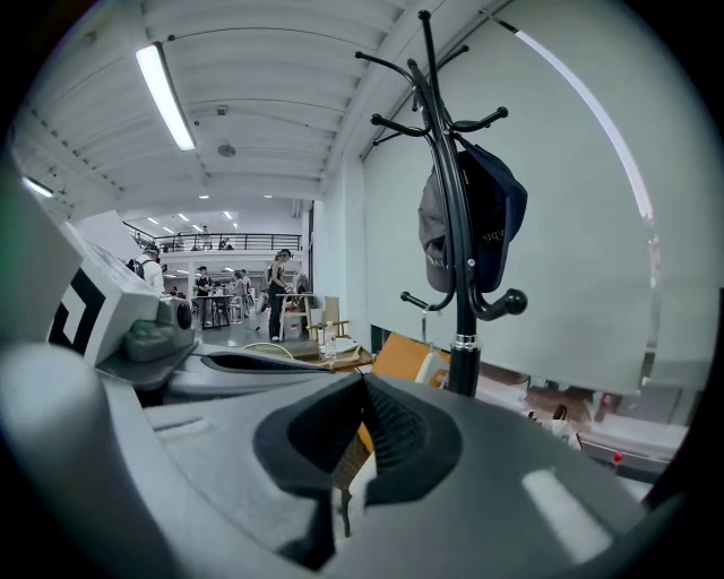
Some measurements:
What is the distance between the camera and pixel (407, 191) in inches? Answer: 42.0 inches.
What's the camera depth reading for pixel (311, 149) in inches? Answer: 73.9 inches.
From where this photo was taken, how far away is pixel (455, 260) in inches? Answer: 10.1 inches.
If I'm looking through this camera, how far away is pixel (429, 231) in inches? Answer: 13.3 inches.
Pixel (373, 365) from pixel (399, 362), distance in inches? Answer: 6.1 inches.
Camera distance of pixel (439, 184) in inches? Answer: 10.9 inches.
What's the depth of pixel (373, 365) in this frame in inches? Answer: 31.7 inches.
How far off is pixel (399, 362) from whoever took this picture in inches? Answer: 27.9 inches.
